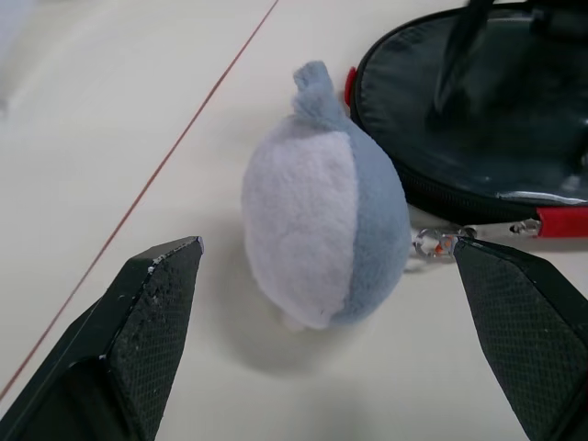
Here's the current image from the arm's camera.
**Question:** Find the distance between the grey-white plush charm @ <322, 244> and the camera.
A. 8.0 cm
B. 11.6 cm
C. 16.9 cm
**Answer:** B

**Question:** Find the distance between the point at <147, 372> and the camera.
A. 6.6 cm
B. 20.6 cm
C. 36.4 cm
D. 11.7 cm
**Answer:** A

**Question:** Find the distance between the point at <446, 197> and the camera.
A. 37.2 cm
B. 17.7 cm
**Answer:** B

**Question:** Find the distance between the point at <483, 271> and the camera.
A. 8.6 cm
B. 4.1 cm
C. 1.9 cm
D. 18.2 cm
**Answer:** A

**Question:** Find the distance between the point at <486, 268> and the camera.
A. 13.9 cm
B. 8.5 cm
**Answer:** B

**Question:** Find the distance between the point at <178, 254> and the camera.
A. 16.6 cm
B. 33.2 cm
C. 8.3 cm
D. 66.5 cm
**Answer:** C

